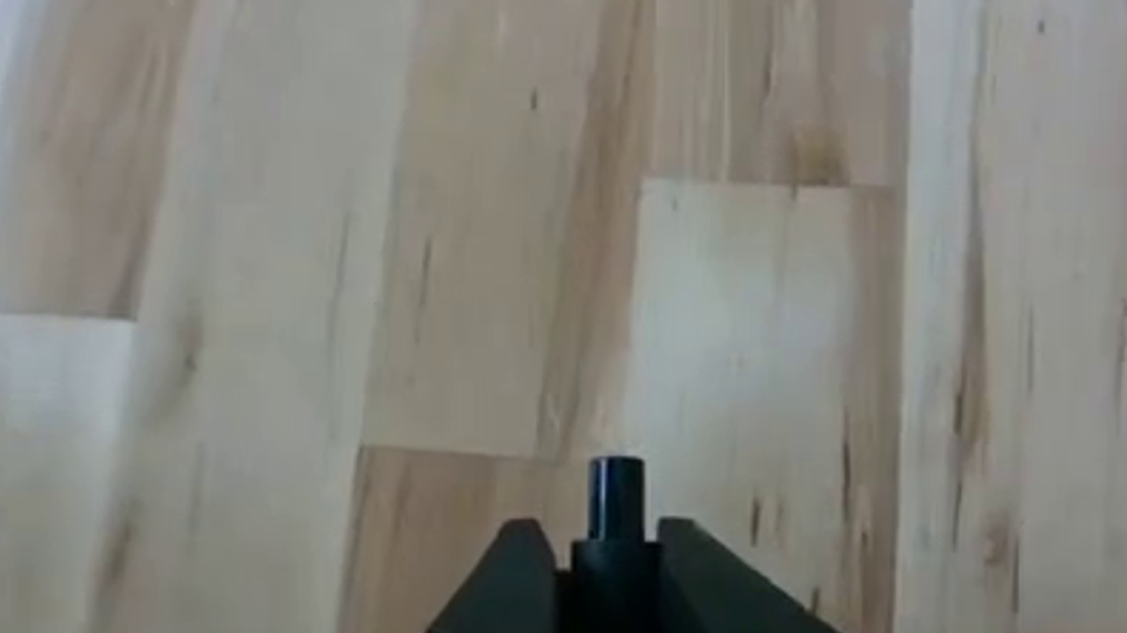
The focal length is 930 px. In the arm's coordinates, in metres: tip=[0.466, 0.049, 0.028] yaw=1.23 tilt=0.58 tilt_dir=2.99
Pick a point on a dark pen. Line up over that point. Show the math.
Dark pen: at (614, 489)
Going straight down, the gripper lands at: (643, 584)
Gap right in the picture ≈ -0.002 m
Gap up in the picture ≈ 0.008 m
Picture right, in the arm's axes = (cos(yaw), sin(yaw)) = (cos(1.23), sin(1.23)) = (0.334, 0.942)
Picture up, in the arm's axes = (-sin(yaw), cos(yaw)) = (-0.942, 0.334)
Move = gap right × picture right + gap up × picture up = -0.002 × (0.334, 0.942) + 0.008 × (-0.942, 0.334) = (-0.008, 0.001) m
Target = tip + move = (0.466, 0.049) + (-0.008, 0.001) = (0.458, 0.050) m
Distance to move = √((-0.008)² + 0.001²) = 0.008 m
Lined up before the move (within 0.02 m)? 0.008 < 0.02, so yes
